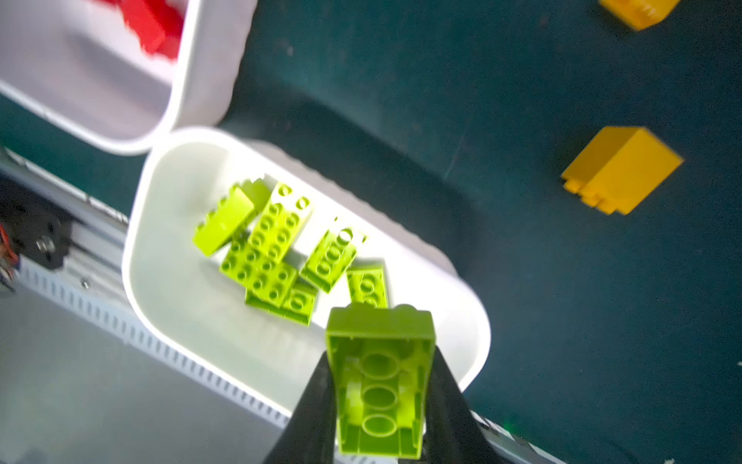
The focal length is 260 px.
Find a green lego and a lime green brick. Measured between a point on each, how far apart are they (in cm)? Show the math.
Green lego: at (367, 285), depth ≈ 22.3 cm
Lime green brick: at (235, 210), depth ≈ 19.5 cm
Difference in the image plane ≈ 11.5 cm
Depth difference = 22.3 - 19.5 = 2.8 cm
Distance = √(difference in the image plane² + depth difference²) = √(11.5² + 2.8²) = 11.8 cm
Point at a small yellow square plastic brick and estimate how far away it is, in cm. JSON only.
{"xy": [624, 163], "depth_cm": 15.6}
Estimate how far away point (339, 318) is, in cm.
8.3
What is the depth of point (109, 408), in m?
0.33
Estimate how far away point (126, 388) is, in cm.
31.8
